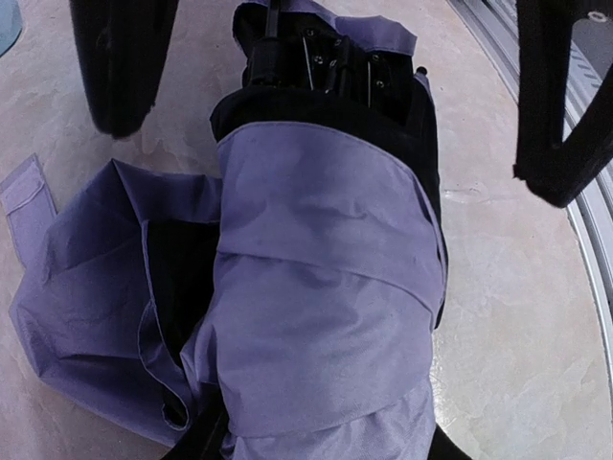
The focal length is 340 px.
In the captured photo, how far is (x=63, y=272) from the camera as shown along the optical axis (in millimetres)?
116

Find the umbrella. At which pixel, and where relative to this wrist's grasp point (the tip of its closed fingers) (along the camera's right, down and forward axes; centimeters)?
[326, 287], offset (0.2, -4.0, -3.2)

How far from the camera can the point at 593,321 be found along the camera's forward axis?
120 mm

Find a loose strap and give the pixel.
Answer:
(27, 202)

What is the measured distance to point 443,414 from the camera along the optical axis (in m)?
0.108

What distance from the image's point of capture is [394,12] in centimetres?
19.1

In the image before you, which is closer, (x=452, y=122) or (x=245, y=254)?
(x=245, y=254)

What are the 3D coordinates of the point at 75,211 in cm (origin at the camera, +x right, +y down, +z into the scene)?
(-10.0, -0.8, 12.2)

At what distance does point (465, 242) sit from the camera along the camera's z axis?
13.3cm

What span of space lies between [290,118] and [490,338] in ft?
0.372

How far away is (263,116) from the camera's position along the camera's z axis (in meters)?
0.077

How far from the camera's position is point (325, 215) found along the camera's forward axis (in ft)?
0.219

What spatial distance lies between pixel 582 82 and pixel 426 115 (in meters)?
0.216

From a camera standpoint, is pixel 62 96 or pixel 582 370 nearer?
pixel 582 370

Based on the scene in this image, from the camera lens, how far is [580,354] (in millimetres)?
115

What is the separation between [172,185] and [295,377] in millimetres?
97

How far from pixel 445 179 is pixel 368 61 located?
0.073 m

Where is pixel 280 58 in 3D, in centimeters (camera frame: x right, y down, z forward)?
(-0.8, -4.9, 8.8)

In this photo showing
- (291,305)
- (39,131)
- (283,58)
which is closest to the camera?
(291,305)
